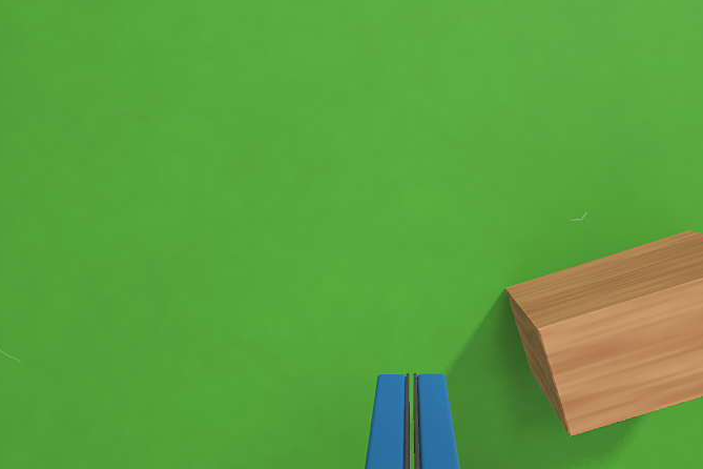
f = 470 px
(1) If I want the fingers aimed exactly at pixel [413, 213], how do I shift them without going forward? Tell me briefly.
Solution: 0.001 m right and 0.026 m up, roughly.
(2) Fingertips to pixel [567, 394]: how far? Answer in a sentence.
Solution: I estimate 0.084 m.
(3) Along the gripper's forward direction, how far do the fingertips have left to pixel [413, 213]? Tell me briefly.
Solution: About 0.111 m, forward only.
